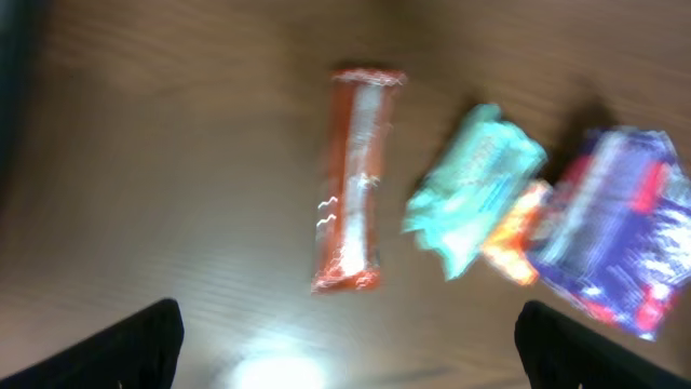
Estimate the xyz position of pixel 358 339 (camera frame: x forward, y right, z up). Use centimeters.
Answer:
(29.7, 0.9, -12.3)

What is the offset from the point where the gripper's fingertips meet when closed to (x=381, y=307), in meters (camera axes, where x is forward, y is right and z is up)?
(0.203, 0.029, -0.062)

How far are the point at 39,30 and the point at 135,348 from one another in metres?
0.285

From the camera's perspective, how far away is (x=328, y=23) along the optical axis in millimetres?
278

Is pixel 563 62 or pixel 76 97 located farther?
pixel 563 62

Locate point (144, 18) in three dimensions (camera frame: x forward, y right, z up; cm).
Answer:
(25.8, -15.2, 13.1)

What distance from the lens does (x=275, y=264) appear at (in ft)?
0.928

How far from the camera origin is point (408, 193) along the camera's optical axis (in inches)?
11.67

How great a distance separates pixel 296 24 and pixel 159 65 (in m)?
0.109

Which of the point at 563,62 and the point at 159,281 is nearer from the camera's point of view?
the point at 159,281

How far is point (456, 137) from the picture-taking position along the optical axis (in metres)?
0.298

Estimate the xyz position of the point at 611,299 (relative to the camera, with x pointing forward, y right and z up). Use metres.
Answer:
(0.241, 0.183, -0.073)

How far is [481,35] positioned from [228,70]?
0.212m

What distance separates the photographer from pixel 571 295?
9.81 inches

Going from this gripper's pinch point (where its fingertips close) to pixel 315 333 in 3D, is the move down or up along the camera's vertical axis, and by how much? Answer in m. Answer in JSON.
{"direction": "down", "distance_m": 0.081}

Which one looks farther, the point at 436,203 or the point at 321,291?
the point at 321,291

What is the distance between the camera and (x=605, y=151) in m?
0.253

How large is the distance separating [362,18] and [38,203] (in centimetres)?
28.2

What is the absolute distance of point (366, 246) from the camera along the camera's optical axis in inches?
10.69

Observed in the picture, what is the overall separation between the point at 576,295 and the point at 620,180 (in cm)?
8.6

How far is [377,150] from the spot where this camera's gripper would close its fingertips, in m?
0.189

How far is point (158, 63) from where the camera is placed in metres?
0.261

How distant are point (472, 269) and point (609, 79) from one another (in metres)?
0.217

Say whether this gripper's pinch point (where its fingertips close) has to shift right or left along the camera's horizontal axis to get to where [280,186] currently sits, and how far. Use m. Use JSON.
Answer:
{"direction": "left", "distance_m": 0.053}

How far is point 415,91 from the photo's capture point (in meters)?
0.292
